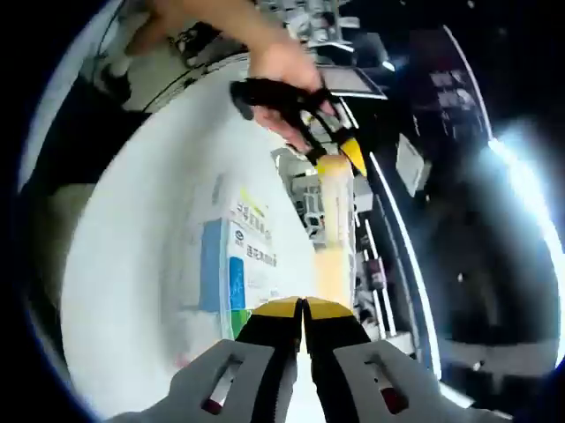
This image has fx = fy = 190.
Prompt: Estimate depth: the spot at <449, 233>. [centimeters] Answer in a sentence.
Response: The camera sees the spot at <449, 233> at a depth of 236.7 centimeters.

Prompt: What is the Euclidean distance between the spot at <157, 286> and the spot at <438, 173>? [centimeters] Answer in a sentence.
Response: The segment joining the spot at <157, 286> and the spot at <438, 173> has a length of 337.3 centimeters.

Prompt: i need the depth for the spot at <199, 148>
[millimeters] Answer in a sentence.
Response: In this image, the depth of the spot at <199, 148> is roughly 212 millimeters.

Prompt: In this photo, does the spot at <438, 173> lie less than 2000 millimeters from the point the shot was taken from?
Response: No.

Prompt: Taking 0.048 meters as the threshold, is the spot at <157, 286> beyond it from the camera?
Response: Yes.

